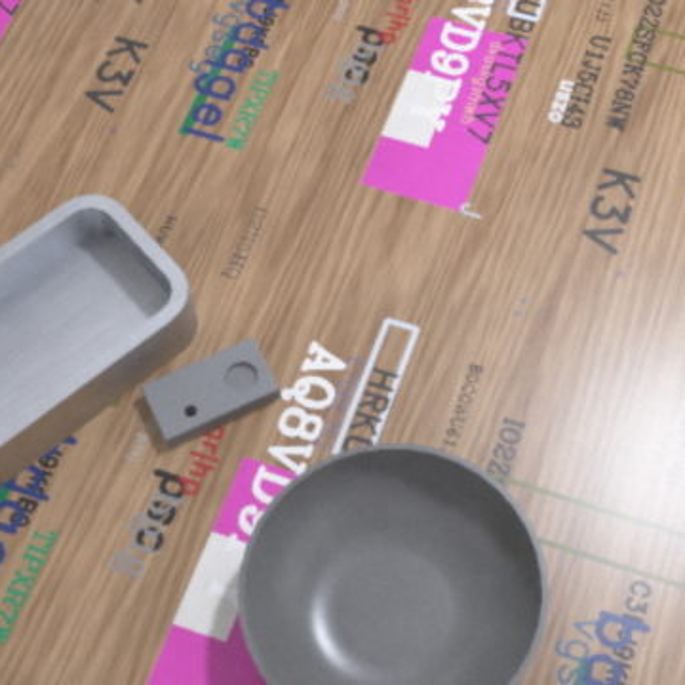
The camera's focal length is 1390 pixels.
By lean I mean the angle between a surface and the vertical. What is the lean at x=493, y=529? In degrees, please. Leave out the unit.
39
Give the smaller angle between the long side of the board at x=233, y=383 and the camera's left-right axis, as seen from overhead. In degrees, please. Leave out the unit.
26
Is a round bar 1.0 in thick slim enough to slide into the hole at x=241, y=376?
Nope
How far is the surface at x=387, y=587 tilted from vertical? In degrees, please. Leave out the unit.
90
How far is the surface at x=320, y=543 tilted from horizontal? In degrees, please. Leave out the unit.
35
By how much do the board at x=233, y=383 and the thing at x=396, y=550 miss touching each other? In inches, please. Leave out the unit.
2.4
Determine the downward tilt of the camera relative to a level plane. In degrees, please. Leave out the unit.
63
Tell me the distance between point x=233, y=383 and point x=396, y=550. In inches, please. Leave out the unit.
4.8
